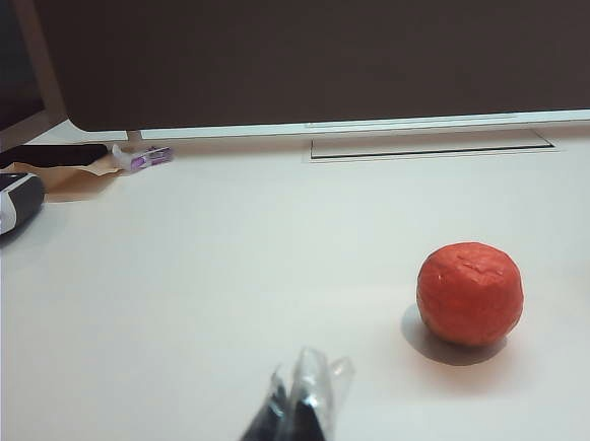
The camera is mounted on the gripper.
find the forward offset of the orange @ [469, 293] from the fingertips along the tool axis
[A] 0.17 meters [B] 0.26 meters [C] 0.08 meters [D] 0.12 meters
A

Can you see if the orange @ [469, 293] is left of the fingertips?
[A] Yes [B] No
B

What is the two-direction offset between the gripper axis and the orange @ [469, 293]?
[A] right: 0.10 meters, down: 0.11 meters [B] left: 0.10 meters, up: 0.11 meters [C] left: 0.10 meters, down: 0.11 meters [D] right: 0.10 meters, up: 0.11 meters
A

